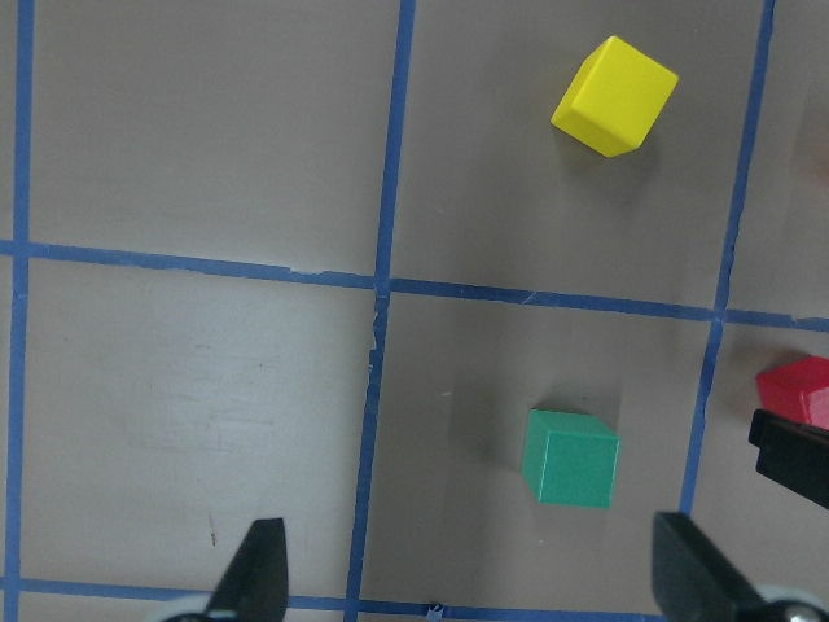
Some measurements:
Prompt: how far till the fingertips are even with the red block
[inches]
Response: approximately 9.5 in

Prompt: In which lateral direction, left or right, does the red block sit relative to the gripper?
Response: right

